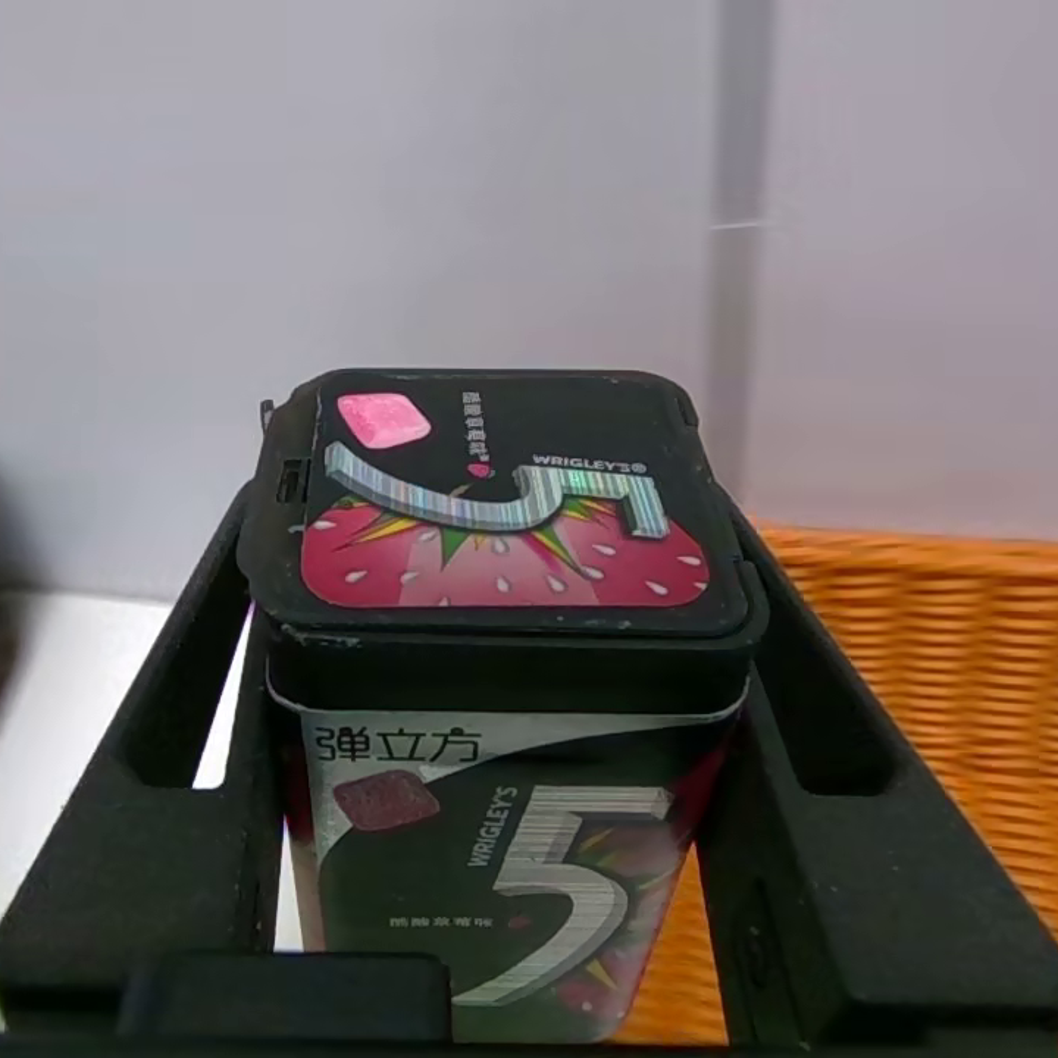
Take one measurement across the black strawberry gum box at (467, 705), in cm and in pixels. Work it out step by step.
Physical span ≈ 4.1 cm
Edge pixels: (279, 703), (736, 708)
Apparent span = sqrt((736 - 279)^2 + (708 - 703)^2) = 457 px
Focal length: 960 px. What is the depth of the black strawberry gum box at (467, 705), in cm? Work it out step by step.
Depth = focal length * physical span / apparent span = 960 * 4.1 / 457 = 8.6 cm
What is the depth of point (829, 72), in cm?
20.6
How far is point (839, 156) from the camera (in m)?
0.219
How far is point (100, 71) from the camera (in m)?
0.252
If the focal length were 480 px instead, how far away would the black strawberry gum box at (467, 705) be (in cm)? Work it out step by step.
Depth = focal length * physical span / apparent span = 480 * 4.1 / 457 = 4.3 cm
